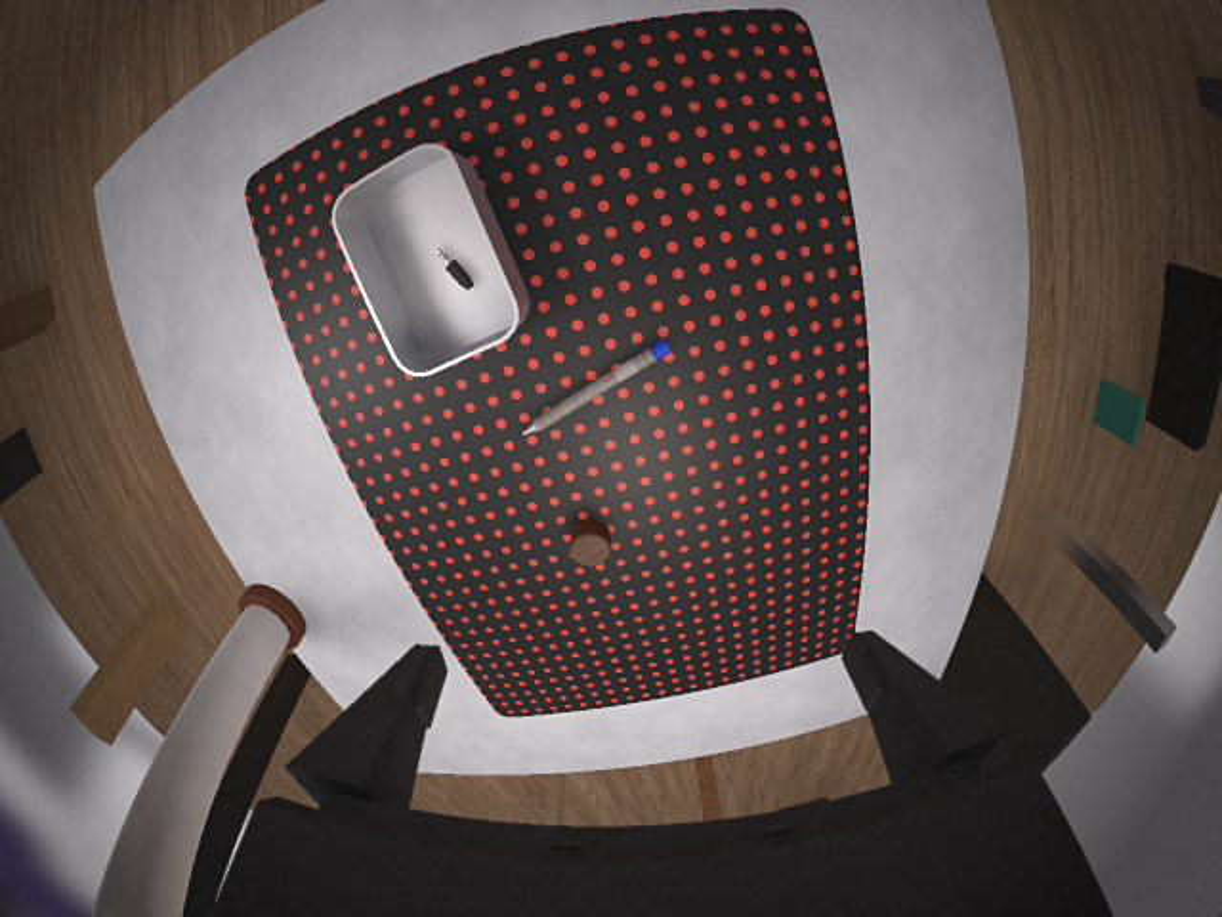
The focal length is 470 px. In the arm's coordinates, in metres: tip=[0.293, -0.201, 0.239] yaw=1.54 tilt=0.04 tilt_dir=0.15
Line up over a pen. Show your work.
Pen: pixel (600, 386)
Going straight down, the gripper lands at: (619, 373)
Gap right in the picture: about -0.014 m
Gap up in the picture: about -0.009 m
Picture right, in the arm's axes = (cos(yaw), sin(yaw)) = (cos(1.54), sin(1.54)) = (0.031, 1.000)
Picture up, in the arm's axes = (-sin(yaw), cos(yaw)) = (-1.000, 0.031)
Move = gap right * picture right + gap up * picture up = -0.014 * (0.031, 1.000) + (-0.009) * (-1.000, 0.031) = (0.009, -0.014) m
Goal = tip + move = (0.293, -0.201) + (0.009, -0.014) = (0.302, -0.215) m
Length of the move = sqrt(0.009^2 + (-0.014)^2) = 0.017 m
Lined up to begin with (within 0.02 m)? 0.017 < 0.02, so yes
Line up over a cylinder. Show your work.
Cylinder: pixel (590, 543)
Going straight down, the gripper lands at: (619, 373)
Gap right in the picture: about -0.023 m
Gap up in the picture: about -0.132 m
Picture right, in the arm's axes = (cos(yaw), sin(yaw)) = (cos(1.54), sin(1.54)) = (0.031, 1.000)
Picture up, in the arm's axes = (-sin(yaw), cos(yaw)) = (-1.000, 0.031)
Move = gap right * picture right + gap up * picture up = -0.023 * (0.031, 1.000) + (-0.132) * (-1.000, 0.031) = (0.131, -0.027) m
Goal = tip + move = (0.293, -0.201) + (0.131, -0.027) = (0.424, -0.228) m
Length of the move = sqrt(0.131^2 + (-0.027)^2) = 0.134 m
Lined up to begin with (within 0.02 m)? 0.134 >= 0.02, so no
